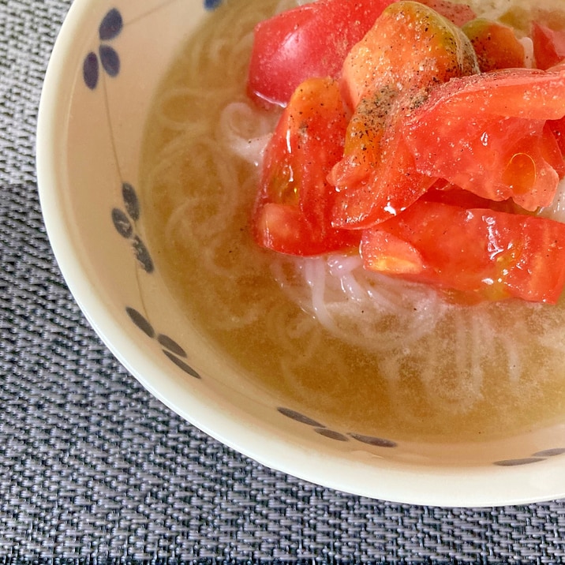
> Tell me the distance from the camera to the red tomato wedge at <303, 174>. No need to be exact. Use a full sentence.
Seen from the camera, the red tomato wedge at <303, 174> lies at a depth of 22cm.
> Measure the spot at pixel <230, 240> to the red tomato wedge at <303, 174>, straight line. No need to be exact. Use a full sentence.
The direct distance between the spot at pixel <230, 240> and the red tomato wedge at <303, 174> works out to 3cm.
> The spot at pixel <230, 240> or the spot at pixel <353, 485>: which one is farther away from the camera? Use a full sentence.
Looking at the spot at pixel <230, 240> and the spot at pixel <353, 485>, the one further back is the spot at pixel <230, 240>.
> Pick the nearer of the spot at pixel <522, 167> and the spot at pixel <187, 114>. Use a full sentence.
Of the spot at pixel <522, 167> and the spot at pixel <187, 114>, the camera is closer to the spot at pixel <522, 167>.
